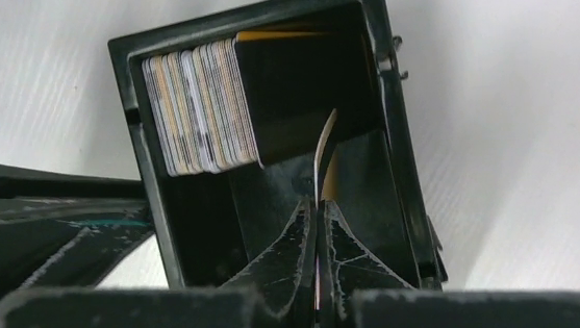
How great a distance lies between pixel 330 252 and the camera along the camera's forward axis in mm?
97

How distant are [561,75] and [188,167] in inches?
7.91

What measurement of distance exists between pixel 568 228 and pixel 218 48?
8.41 inches

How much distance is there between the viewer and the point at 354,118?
19.3cm

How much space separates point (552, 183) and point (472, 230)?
5.2cm

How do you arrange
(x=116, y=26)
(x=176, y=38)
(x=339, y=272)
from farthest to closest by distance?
1. (x=116, y=26)
2. (x=176, y=38)
3. (x=339, y=272)

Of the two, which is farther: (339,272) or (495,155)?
(495,155)

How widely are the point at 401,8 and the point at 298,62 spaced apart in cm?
9.2

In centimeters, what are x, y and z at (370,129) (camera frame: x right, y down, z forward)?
(3.5, -1.5, 19.5)

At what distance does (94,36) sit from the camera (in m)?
0.28

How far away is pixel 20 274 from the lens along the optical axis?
18.7 centimetres

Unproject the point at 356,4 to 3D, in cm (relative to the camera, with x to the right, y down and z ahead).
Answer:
(2.7, -6.3, 17.7)

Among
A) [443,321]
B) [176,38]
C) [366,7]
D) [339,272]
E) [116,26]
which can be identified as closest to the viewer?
[443,321]

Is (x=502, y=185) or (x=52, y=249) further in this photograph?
(x=502, y=185)

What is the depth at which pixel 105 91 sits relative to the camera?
0.29 meters

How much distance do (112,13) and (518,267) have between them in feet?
0.93

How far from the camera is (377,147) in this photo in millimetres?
254

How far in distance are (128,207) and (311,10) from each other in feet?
0.39

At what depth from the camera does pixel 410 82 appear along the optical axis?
25.0cm

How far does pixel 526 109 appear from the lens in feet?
0.79

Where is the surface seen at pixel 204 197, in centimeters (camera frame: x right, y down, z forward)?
(-4.4, 1.8, 24.2)

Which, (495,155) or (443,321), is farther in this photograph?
(495,155)

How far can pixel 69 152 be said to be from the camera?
29.9cm
